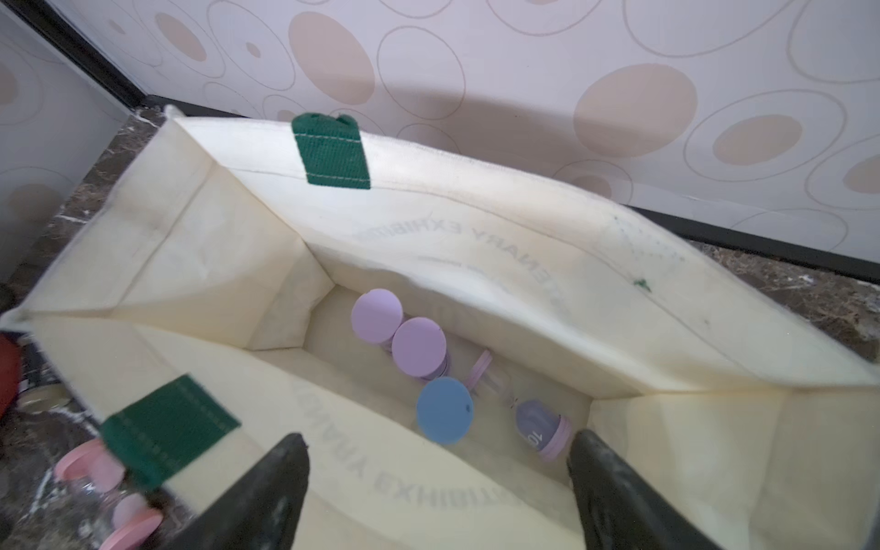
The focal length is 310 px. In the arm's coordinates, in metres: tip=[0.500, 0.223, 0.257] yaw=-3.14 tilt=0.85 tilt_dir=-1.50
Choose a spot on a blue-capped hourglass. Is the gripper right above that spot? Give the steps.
Blue-capped hourglass: pixel (445, 416)
Where the gripper would land: (455, 425)
Error right in the image: about -0.008 m
Error up in the image: about 0.006 m
Image right, in the arm's axes = (cos(yaw), sin(yaw)) = (cos(-3.14), sin(-3.14)) = (-1.000, -0.002)
Image up, in the arm's axes = (-sin(yaw), cos(yaw)) = (0.002, -1.000)
Move = error right * image right + error up * image up = -0.008 * (-1.000, -0.002) + 0.006 * (0.002, -1.000) = (0.008, -0.006) m
Target = tip + move = (0.500, 0.223) + (0.008, -0.006) = (0.508, 0.217) m
Length of the move = sqrt(0.008^2 + (-0.006)^2) = 0.010 m
Lined up (within 0.02 m)? 0.010 < 0.02, so yes
